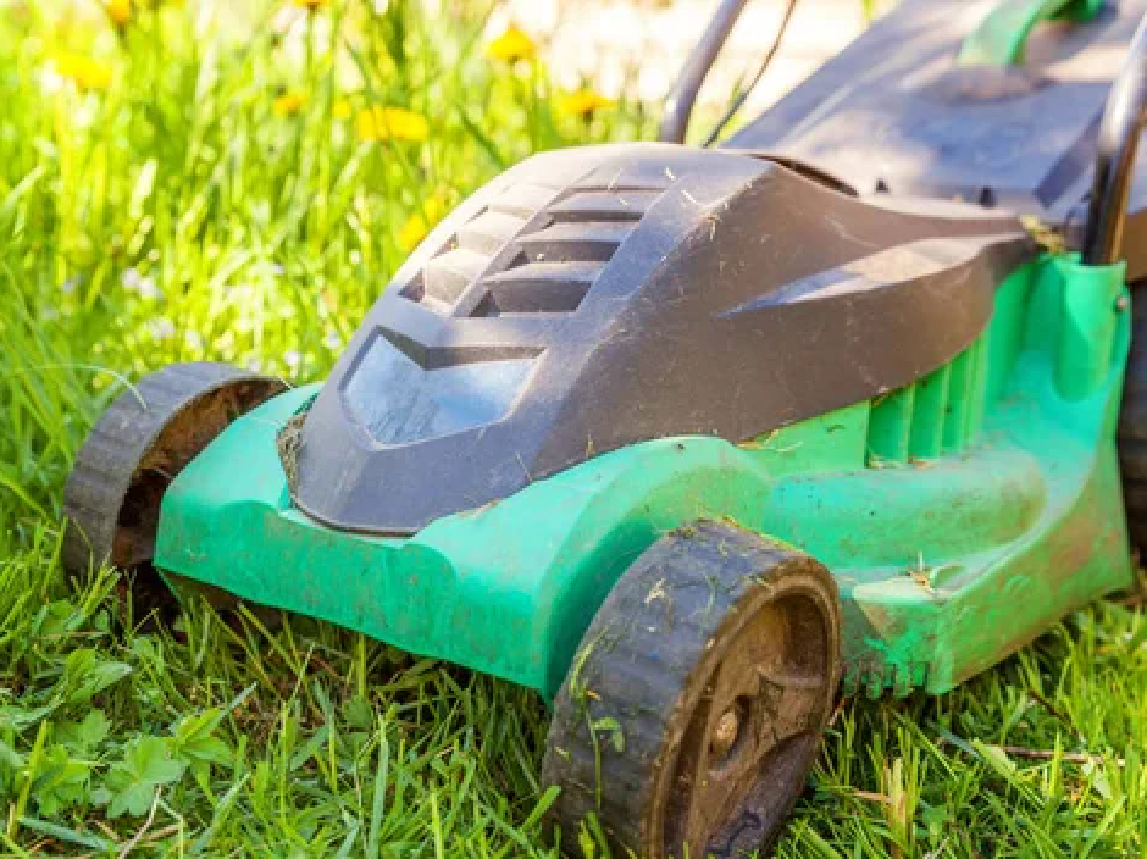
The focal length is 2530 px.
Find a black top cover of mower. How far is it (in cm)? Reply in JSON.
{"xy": [635, 320], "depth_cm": 119.9}
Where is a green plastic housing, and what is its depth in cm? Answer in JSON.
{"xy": [838, 491], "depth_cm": 127.4}
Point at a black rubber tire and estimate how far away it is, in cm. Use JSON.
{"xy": [696, 699], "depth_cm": 110.5}
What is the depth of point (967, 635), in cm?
127.3
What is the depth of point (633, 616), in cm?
111.5
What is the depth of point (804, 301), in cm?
125.0
